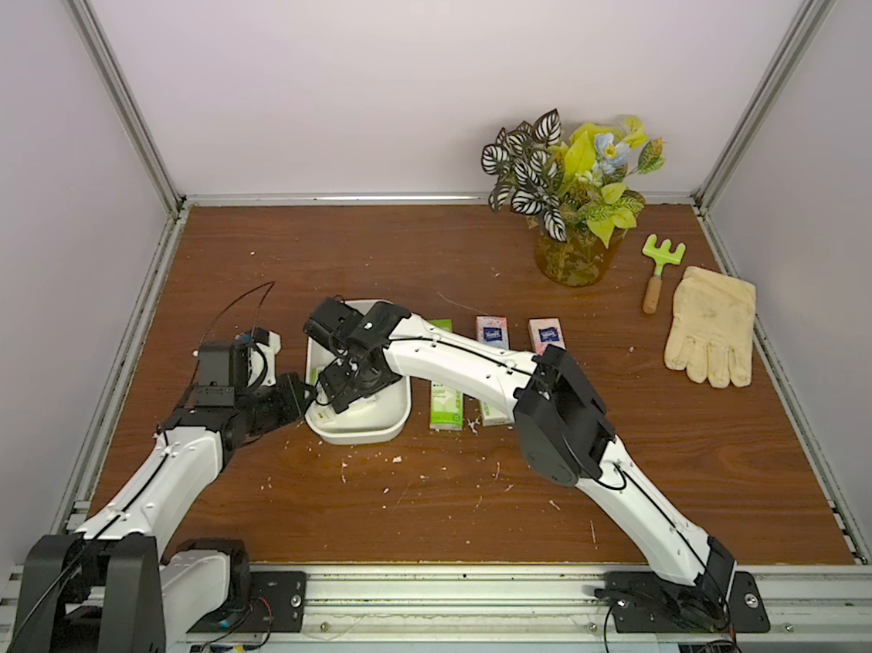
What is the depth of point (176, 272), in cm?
112.9
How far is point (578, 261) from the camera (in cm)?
108.9
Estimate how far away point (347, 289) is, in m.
1.10
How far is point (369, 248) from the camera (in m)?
1.16
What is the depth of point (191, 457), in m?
0.57
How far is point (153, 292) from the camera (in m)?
1.13
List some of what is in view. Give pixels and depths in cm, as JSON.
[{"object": "potted artificial plant", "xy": [578, 196], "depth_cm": 93.0}]
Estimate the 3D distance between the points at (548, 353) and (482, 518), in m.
0.36
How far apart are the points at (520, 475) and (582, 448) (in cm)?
30.3
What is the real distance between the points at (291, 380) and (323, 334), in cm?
9.0
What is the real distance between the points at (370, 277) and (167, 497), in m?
0.65
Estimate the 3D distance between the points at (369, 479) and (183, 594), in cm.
35.0
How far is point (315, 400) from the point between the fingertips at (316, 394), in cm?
2.3
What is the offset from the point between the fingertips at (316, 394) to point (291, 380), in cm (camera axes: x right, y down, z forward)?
-1.9, -4.3, -9.5
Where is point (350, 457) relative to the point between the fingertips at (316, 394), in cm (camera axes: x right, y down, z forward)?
5.4, 9.8, -0.6
